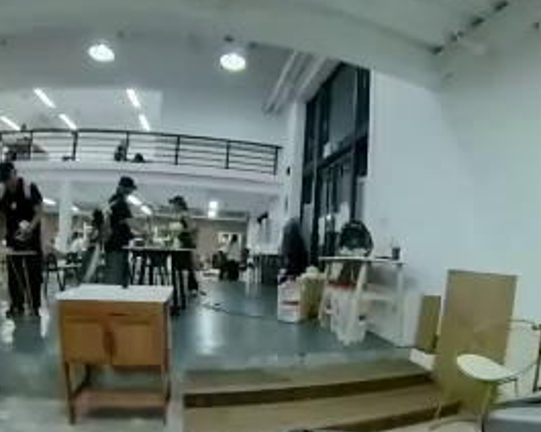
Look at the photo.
Prompt: How far is point (254, 416) from where the picture was taken in meters?
Response: 1.48 m.

Prompt: is point (184, 306) nearer to camera compared to point (390, 345)
Return a boolean.
Response: False

Prompt: I wonder if point (343, 386) is further away from the camera than point (82, 404). Return a boolean.
Response: True

Prompt: If I'm looking through this camera, how far away is point (421, 380) in meters?
Response: 1.92 m.

Prompt: I want to know how far point (319, 190) is from the camera. (in meters)
Response: 5.51 m.

